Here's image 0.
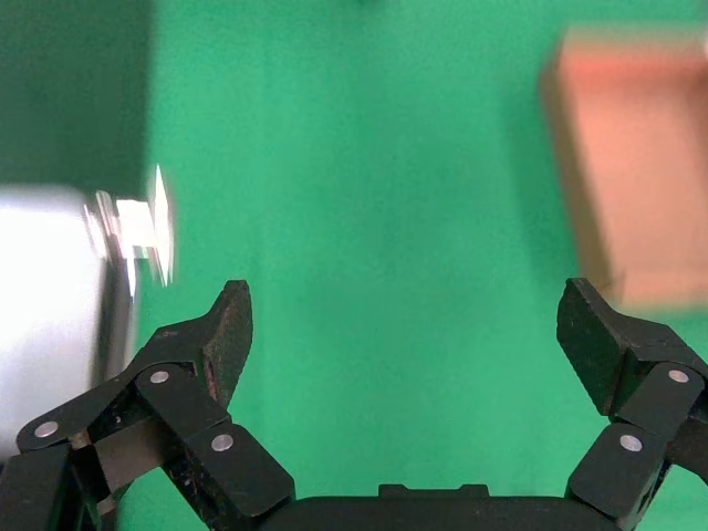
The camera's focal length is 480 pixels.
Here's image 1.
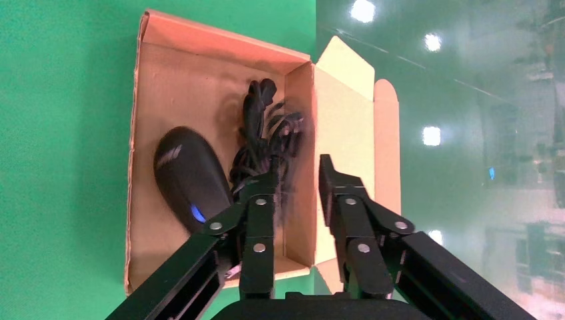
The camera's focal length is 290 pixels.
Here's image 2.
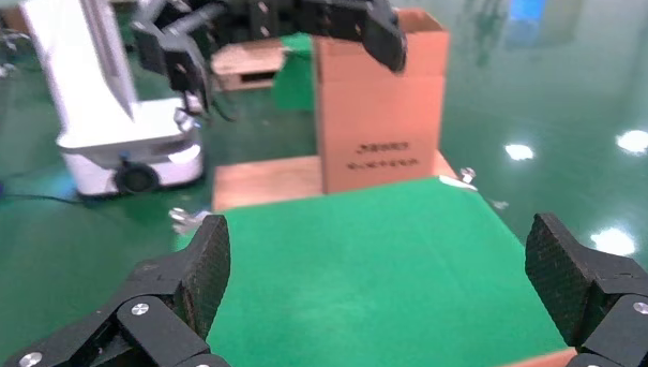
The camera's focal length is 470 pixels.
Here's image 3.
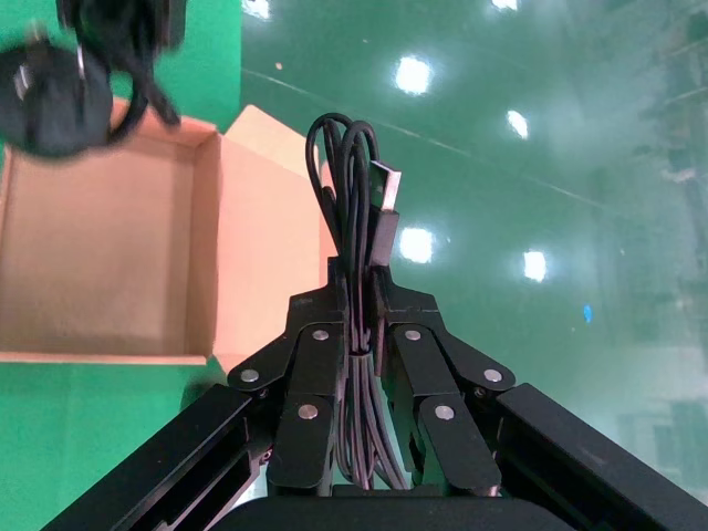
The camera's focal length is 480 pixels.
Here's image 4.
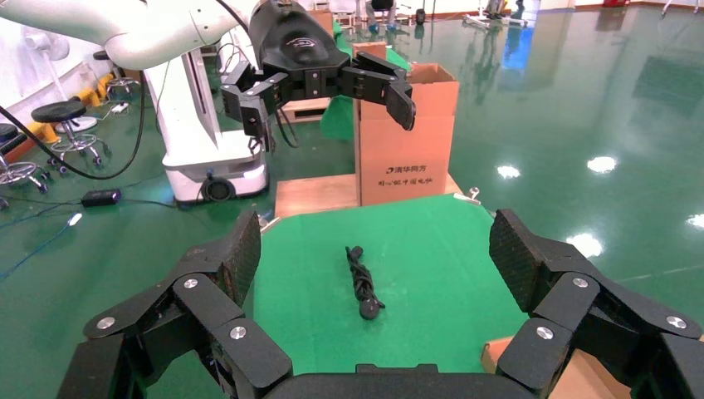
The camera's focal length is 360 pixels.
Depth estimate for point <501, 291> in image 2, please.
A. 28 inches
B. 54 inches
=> A
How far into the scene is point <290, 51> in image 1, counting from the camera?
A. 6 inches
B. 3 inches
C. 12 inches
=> C
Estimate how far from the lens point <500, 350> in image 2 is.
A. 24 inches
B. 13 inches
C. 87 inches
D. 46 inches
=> A
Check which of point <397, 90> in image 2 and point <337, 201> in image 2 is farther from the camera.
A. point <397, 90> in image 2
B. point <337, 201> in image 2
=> A
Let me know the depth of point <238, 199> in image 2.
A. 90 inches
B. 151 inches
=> A
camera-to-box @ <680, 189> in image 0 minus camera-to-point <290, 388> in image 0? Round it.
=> 2 inches.
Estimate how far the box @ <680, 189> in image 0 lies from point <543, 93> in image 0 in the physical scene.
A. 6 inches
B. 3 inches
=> A
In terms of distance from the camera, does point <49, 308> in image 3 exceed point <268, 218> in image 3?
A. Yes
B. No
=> B
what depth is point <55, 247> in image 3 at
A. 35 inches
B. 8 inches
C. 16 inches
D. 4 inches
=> C
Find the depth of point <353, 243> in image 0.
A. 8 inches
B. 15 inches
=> B
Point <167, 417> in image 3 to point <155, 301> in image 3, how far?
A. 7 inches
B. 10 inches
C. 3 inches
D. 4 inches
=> D
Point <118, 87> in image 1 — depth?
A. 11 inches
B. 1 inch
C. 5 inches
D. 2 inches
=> A
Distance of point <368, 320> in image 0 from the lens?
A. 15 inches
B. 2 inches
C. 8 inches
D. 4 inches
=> A
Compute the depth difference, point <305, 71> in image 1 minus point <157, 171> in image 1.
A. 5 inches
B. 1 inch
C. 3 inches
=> C
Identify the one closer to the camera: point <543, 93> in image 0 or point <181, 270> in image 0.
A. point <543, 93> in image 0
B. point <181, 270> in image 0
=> B
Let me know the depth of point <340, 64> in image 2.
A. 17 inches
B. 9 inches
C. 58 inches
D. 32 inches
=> C
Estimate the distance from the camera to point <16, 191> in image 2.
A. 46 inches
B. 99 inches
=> B
